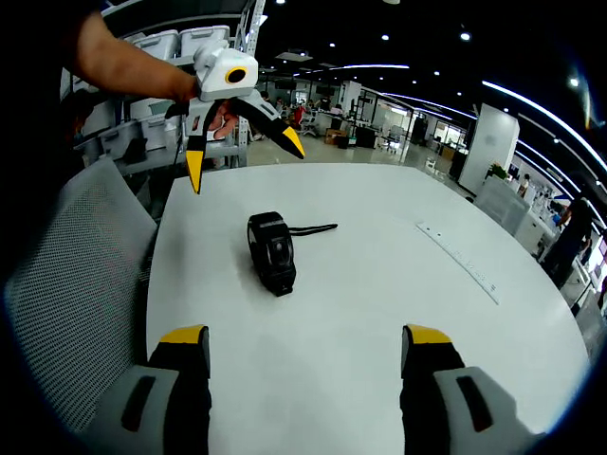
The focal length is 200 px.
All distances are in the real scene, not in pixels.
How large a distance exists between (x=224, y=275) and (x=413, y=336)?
0.252m

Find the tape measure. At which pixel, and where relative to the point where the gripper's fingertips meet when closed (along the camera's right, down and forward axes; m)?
(270, 252), offset (-0.044, -0.041, 0.102)

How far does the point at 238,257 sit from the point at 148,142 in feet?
4.056

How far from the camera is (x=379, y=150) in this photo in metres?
4.504

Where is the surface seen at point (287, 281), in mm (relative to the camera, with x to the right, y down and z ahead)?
(-22, 58, 246)

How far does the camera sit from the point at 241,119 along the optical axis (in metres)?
0.881

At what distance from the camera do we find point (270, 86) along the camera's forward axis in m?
4.868

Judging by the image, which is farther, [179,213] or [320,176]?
[320,176]

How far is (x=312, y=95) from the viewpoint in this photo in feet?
16.679

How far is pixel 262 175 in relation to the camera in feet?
1.863

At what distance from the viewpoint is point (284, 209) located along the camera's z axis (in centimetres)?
42.8

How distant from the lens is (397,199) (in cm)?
55.9

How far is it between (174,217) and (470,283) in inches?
25.05

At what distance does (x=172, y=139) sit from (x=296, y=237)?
107.8 centimetres

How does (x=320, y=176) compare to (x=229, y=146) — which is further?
(x=229, y=146)

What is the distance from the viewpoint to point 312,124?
14.691 ft

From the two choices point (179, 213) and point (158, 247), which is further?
point (179, 213)

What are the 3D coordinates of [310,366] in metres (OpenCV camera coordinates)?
(0.006, 0.142, 0.183)
